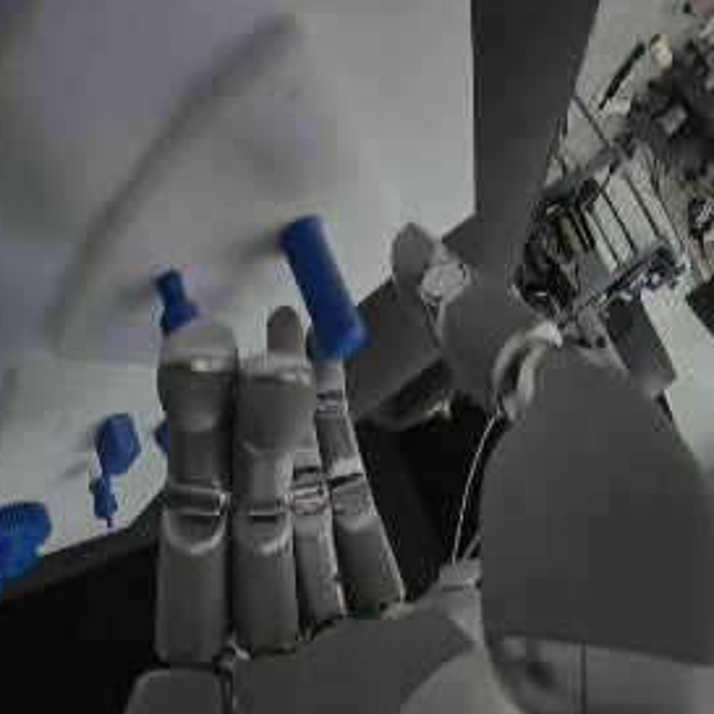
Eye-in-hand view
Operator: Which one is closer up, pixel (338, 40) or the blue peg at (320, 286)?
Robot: Pixel (338, 40).
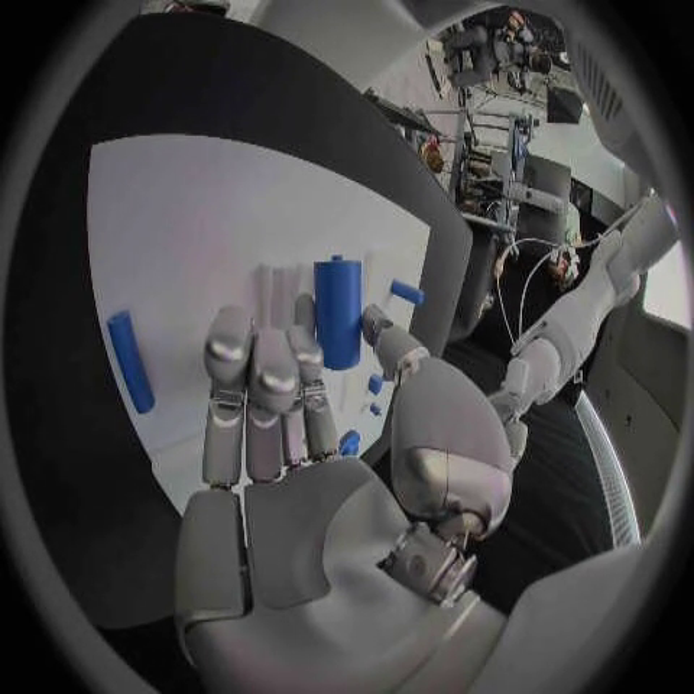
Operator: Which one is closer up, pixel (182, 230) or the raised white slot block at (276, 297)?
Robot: Pixel (182, 230).
